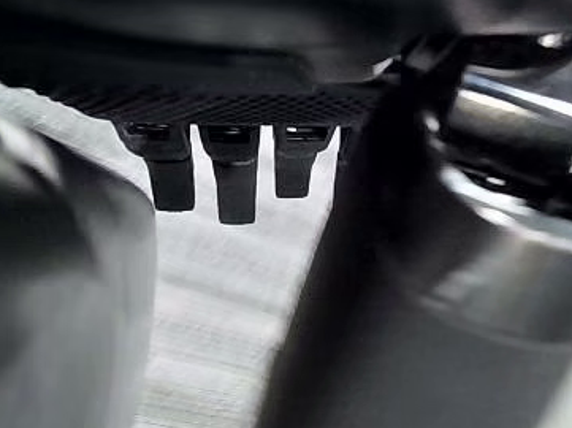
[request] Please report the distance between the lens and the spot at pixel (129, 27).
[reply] Approx. 5.6 centimeters.
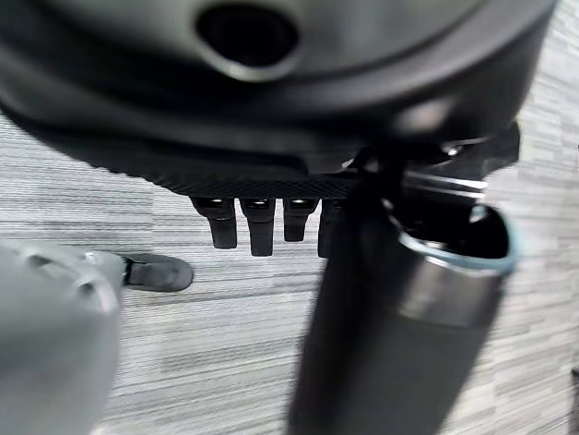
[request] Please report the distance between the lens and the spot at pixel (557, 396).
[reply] Approx. 96.2 centimeters.
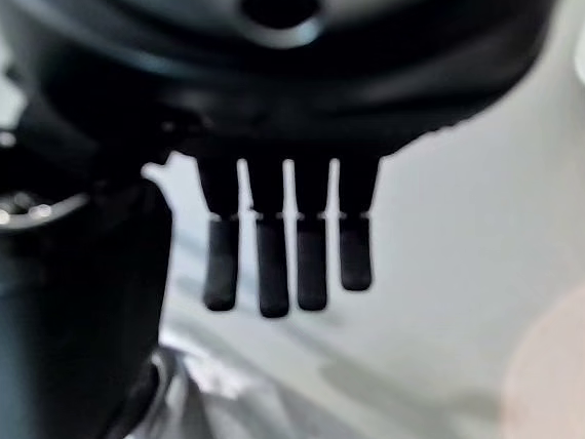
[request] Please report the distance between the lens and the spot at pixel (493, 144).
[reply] Approx. 43.1 centimeters.
